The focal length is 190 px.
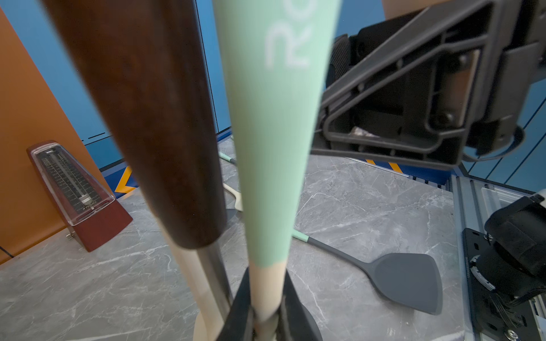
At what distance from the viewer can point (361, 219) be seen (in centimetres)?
43.0

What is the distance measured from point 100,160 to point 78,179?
143 millimetres

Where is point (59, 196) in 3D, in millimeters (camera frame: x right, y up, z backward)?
(-373, -49, -342)

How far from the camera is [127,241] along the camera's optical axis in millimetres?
404

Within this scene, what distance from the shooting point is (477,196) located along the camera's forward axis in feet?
1.550

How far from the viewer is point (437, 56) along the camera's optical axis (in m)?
0.077

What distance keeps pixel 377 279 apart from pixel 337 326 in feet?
0.331

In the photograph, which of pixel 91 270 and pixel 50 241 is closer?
pixel 91 270

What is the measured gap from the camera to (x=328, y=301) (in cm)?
30.5

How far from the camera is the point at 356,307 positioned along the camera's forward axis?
0.298 meters

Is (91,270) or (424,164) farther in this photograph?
(91,270)

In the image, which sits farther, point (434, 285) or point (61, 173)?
point (61, 173)

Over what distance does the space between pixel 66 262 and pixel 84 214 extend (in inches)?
3.72

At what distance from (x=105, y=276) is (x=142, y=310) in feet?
0.363

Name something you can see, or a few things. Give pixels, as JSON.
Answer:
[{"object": "spatula", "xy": [272, 141]}, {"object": "dark wooden handle", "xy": [153, 118]}]

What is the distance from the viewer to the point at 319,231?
16.04 inches

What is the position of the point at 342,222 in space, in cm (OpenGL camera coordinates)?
(16.7, -11.4, -42.5)

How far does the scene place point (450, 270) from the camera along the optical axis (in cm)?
33.8
